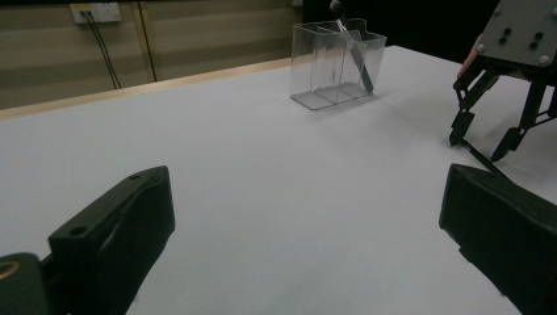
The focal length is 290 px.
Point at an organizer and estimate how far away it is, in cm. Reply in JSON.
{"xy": [336, 55], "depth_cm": 36.0}
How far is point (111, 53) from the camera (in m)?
1.259
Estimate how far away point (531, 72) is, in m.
0.266
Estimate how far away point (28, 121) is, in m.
0.337
